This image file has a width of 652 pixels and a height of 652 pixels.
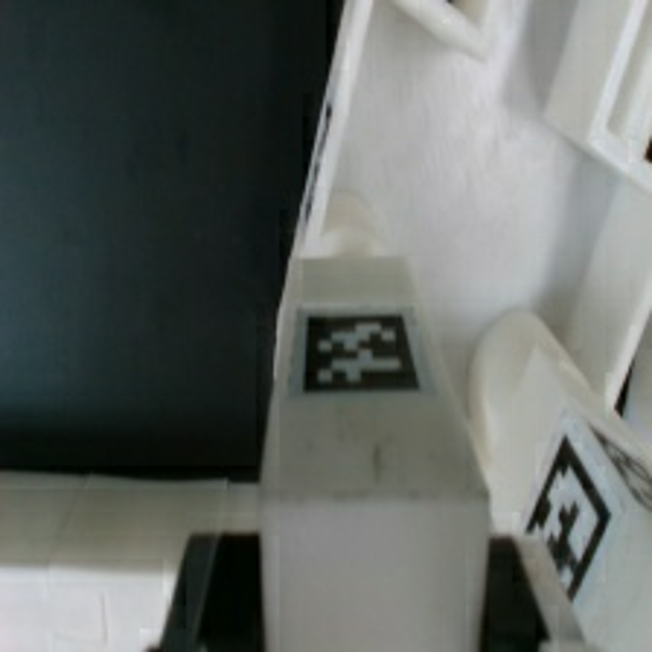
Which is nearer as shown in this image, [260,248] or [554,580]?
[554,580]

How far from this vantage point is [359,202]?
0.148 meters

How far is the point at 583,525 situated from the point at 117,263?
0.145 m

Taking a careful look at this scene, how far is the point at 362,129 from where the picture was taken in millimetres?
150

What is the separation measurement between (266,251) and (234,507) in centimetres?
5.2

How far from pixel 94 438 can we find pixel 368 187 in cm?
11.1

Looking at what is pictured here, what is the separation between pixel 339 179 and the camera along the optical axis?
0.153 metres

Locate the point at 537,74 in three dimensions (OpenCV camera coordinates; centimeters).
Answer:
(6.7, -4.5, 15.0)

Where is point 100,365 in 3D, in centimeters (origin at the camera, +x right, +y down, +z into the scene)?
(-8.1, 0.9, 16.3)

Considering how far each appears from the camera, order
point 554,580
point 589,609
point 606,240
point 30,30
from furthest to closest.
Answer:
1. point 606,240
2. point 30,30
3. point 589,609
4. point 554,580

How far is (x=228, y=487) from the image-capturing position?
0.167m

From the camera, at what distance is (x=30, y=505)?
156 mm

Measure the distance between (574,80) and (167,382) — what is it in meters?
0.147

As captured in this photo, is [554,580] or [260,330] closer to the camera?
[554,580]

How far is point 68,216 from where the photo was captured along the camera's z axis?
0.497ft

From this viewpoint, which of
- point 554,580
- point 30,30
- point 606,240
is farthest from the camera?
point 606,240

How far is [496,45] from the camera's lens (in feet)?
0.483

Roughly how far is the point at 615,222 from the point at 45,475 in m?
0.206

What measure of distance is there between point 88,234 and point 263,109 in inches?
2.47

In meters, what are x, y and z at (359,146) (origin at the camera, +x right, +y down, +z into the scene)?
(0.009, -0.032, 0.151)

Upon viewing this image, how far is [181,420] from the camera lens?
16.9 cm

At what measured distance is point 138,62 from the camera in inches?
5.62
